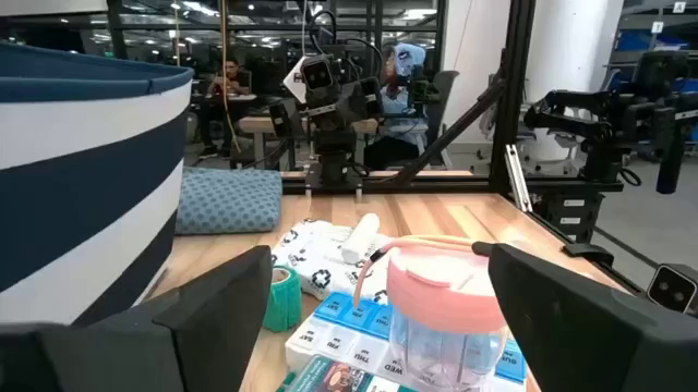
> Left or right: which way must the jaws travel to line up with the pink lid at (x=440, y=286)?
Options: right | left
right
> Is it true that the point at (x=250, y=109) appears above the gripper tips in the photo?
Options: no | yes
yes
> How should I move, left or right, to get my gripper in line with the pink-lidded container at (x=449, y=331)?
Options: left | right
right
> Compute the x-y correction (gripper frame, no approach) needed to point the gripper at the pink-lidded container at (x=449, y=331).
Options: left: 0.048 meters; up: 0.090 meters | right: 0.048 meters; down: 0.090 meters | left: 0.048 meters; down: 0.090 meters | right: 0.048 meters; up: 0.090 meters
right: 0.048 meters; down: 0.090 meters
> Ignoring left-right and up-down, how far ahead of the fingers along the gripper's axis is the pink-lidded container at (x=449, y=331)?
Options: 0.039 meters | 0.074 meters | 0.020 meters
0.074 meters
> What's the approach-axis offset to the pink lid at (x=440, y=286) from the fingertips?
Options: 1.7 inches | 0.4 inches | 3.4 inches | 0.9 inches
3.4 inches
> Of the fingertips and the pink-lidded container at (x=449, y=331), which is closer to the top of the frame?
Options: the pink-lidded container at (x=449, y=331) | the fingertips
the fingertips
